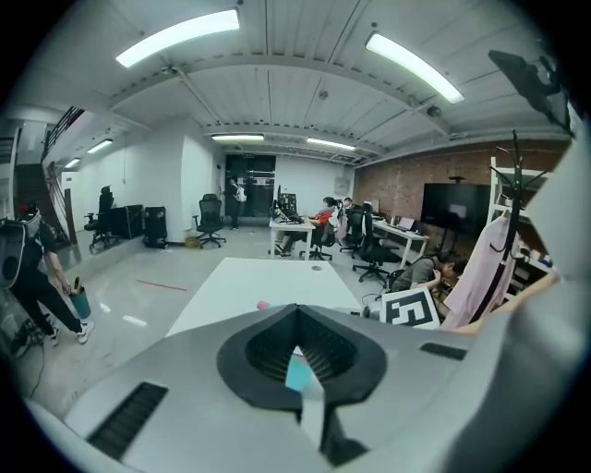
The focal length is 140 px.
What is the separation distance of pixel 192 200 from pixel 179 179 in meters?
0.61

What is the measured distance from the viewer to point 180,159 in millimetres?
2152

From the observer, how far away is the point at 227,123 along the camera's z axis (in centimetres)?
259.6

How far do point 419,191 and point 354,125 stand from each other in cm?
200.1

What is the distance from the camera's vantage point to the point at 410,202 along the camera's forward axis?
2.55 m

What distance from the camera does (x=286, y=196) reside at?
1.80 metres

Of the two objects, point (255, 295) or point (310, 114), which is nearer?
point (255, 295)

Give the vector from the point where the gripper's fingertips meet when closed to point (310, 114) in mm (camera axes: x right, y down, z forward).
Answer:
(317, -2537, 2162)

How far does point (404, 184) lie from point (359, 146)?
4.891 ft

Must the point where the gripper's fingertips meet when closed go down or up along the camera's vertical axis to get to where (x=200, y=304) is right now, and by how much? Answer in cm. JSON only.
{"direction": "down", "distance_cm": 17.3}

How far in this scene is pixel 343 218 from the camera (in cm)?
232.6

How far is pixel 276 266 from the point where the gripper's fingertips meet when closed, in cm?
62.4

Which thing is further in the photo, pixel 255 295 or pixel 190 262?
pixel 190 262

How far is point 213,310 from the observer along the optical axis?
0.38 m

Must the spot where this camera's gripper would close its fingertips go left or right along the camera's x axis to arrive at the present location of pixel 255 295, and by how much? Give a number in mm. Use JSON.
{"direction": "left", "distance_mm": 154}

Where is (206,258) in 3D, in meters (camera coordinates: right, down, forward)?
(-1.622, 0.391, 2.308)

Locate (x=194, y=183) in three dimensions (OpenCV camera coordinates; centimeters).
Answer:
(-236.8, -126.9, 277.1)

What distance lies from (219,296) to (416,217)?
352.7 cm

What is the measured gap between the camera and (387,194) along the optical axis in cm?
327.2

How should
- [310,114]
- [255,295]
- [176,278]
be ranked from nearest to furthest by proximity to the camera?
[255,295], [176,278], [310,114]

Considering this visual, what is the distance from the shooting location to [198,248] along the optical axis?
103.67 inches

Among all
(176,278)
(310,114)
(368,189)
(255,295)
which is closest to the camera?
(255,295)

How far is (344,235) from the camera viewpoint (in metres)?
2.42

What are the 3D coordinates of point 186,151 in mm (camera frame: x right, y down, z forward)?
(-2293, -1816, 2266)

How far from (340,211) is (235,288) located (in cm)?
213.0

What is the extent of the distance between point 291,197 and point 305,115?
6.928ft

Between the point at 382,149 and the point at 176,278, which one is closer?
the point at 176,278
